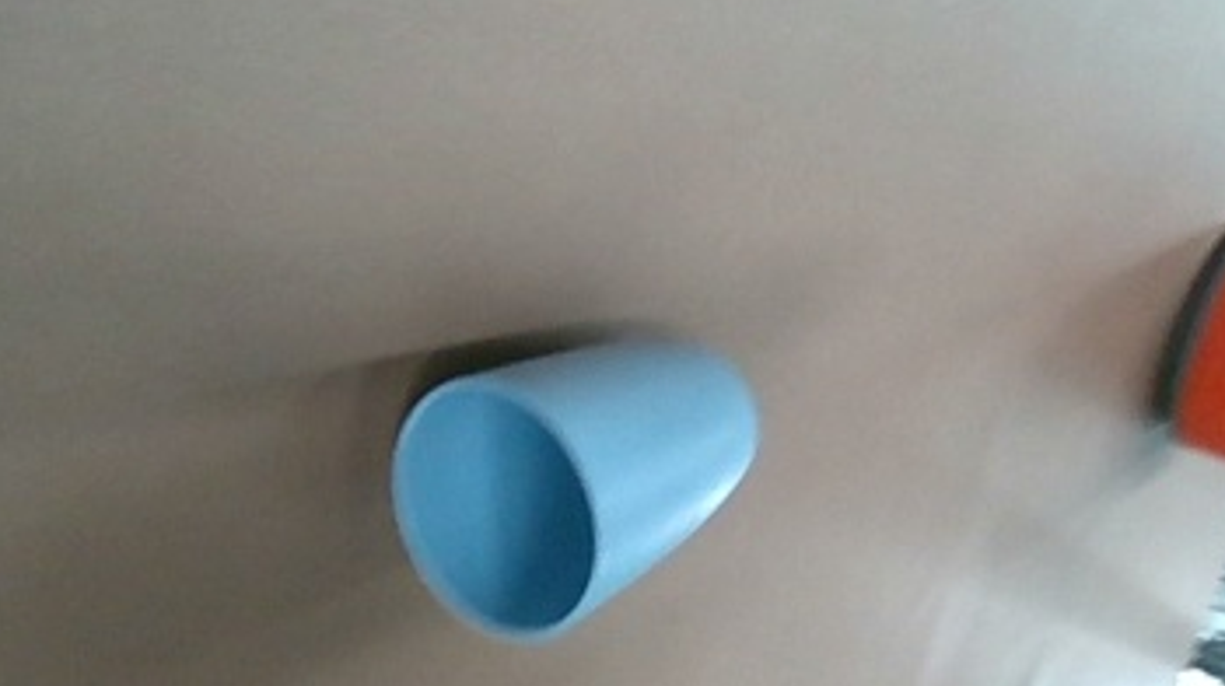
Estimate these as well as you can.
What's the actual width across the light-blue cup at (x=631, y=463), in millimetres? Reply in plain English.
The width of the light-blue cup at (x=631, y=463) is 73 millimetres.
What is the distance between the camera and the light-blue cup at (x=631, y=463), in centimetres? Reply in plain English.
From where the picture was taken, the light-blue cup at (x=631, y=463) is about 38.6 centimetres away.
